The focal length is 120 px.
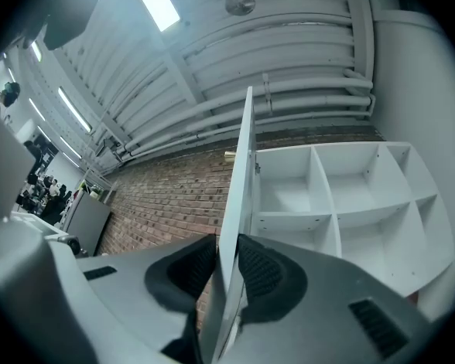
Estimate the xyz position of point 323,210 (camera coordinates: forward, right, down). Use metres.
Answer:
(0.346, 0.341, 0.103)

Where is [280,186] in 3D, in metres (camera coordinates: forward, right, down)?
(0.639, 0.304, 0.027)

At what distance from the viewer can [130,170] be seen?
6.271ft

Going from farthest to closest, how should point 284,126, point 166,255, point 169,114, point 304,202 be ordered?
point 169,114 > point 284,126 > point 304,202 > point 166,255

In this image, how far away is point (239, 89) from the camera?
3.523 feet

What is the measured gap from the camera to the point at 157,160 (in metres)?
1.634

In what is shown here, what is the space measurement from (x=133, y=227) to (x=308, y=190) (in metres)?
1.562

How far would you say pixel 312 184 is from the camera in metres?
0.484

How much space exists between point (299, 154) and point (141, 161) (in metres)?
2.403

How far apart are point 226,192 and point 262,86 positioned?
2.848 feet

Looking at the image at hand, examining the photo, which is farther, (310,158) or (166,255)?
(310,158)

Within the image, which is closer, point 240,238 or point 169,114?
point 240,238

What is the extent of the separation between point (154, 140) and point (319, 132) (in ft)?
6.320

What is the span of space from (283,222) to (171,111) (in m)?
1.790

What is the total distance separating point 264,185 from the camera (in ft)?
2.228

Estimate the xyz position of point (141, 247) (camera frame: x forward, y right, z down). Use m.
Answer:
(0.816, -0.748, 0.580)

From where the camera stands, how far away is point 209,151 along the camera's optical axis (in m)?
1.245

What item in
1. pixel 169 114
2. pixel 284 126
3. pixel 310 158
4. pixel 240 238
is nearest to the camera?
pixel 240 238

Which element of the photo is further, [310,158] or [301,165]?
[301,165]

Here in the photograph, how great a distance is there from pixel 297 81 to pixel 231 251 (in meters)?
1.097

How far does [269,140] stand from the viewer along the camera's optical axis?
100.7 cm

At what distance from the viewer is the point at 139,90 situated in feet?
3.718

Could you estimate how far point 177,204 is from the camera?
95.1 cm
